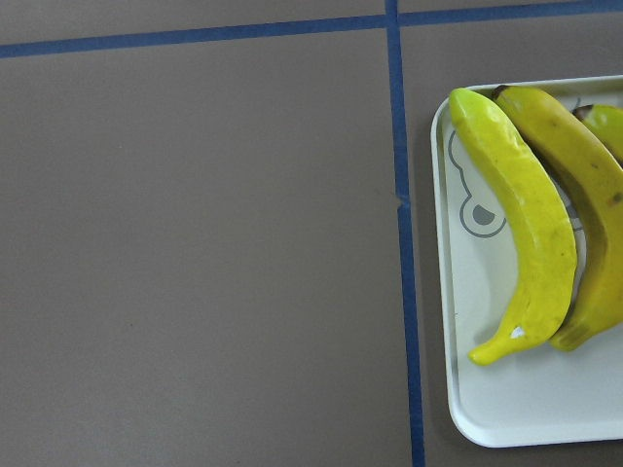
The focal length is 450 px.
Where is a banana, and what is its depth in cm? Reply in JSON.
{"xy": [513, 172], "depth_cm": 31.0}
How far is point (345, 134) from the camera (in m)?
0.344
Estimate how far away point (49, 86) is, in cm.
35.0
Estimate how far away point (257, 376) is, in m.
0.350
